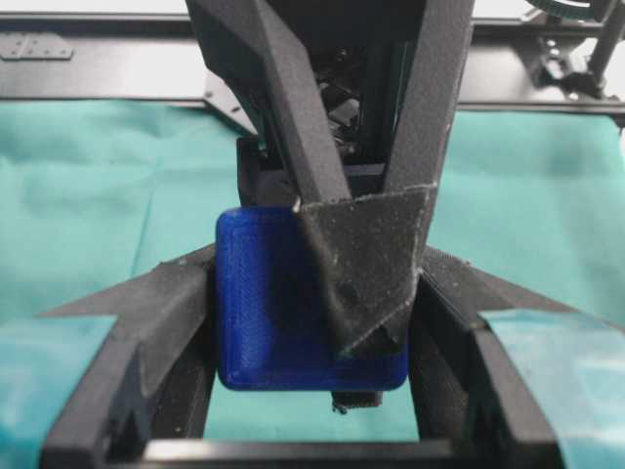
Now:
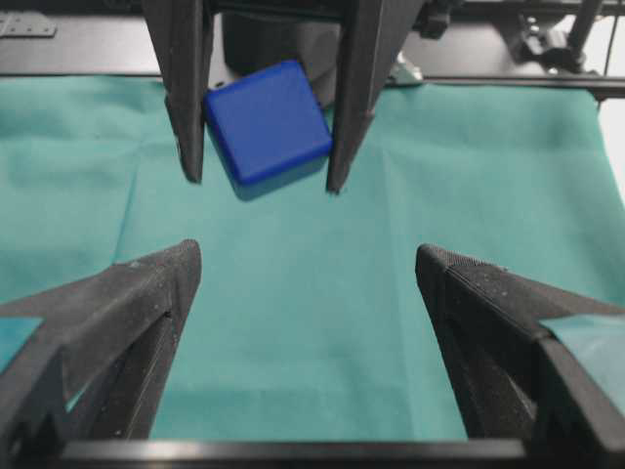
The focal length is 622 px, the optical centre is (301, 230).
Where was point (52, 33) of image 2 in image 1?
[69, 56]
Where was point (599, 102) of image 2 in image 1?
[620, 129]
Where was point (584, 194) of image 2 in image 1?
[607, 224]
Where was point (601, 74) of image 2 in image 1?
[622, 100]
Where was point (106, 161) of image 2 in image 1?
[121, 187]
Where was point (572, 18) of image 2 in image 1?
[593, 41]
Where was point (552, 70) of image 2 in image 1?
[572, 95]
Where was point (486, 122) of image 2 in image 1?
[506, 149]
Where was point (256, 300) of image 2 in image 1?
hidden
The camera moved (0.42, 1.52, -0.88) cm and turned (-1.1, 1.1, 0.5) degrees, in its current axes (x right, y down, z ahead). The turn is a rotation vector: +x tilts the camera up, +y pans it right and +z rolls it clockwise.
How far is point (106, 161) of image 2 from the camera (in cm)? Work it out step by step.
Same point in image 1: (121, 187)
Lens distortion: small
Without the rotation = (121, 187) rotated by (1.1, -1.1, -0.5) degrees = (107, 176)
Shift in y = 176 - 161 = 15 px
Pixels from centre = 176 - 230 = -54 px
Depth = (focal length * move down - pixels from centre * move ahead) / shift = (622 * 1.52 - (-54) * (-0.88)) / 15 = (945.44 - 47.52) / 15 = 897.92 / 15 = 59.9 cm
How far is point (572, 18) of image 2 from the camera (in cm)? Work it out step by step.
Same point in image 1: (593, 41)
Lens distortion: small
Without the rotation = (593, 41) rotated by (1.1, -1.1, -0.5) degrees = (579, 27)
Shift in y = 27 - 18 = 9 px, too small to triangulate
Estimated depth ≈ 79.1 cm
